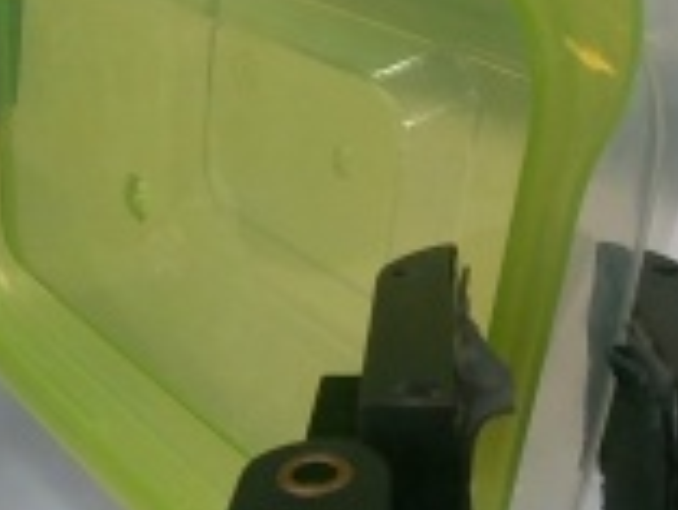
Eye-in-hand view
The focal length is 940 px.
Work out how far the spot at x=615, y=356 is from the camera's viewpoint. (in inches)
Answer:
About 3.4 inches.
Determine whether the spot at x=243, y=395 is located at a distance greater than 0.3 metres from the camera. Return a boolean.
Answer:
False
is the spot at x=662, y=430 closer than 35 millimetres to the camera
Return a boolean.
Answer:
False
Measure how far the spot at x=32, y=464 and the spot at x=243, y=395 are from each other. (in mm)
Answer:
About 154 millimetres.
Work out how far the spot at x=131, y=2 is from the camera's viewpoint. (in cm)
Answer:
About 17.6 centimetres.
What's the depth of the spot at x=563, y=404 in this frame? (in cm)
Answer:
About 9.0 centimetres.
